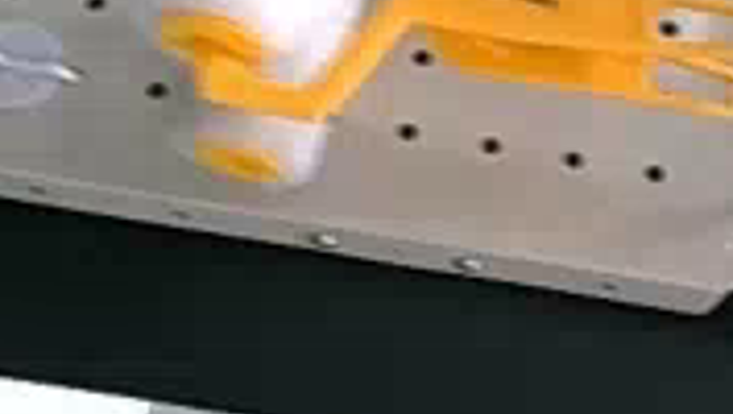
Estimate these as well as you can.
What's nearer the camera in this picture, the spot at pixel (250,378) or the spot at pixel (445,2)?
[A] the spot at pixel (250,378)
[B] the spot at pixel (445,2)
B
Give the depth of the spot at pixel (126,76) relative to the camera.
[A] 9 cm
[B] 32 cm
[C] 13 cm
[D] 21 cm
B
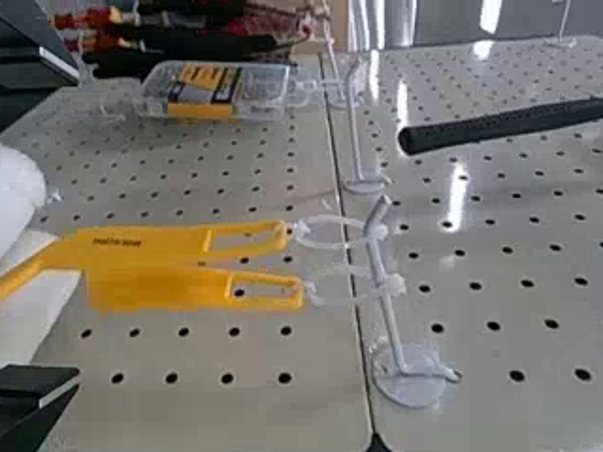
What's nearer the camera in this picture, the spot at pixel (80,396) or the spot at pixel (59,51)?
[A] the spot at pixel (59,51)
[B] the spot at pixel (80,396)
A
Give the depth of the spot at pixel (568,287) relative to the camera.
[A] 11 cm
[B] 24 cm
B
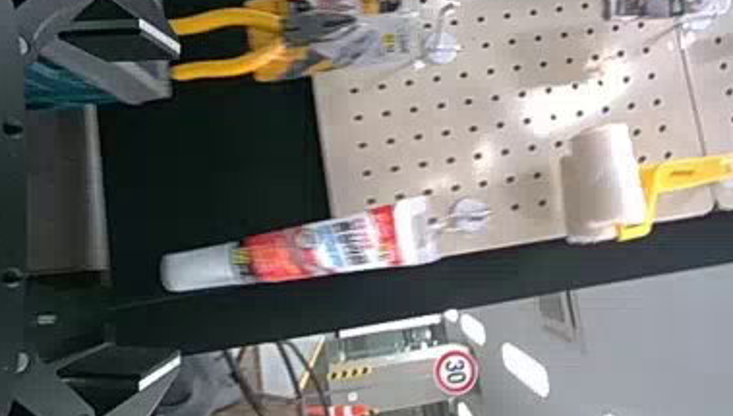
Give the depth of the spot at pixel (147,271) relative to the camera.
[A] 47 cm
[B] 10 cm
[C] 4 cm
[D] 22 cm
A
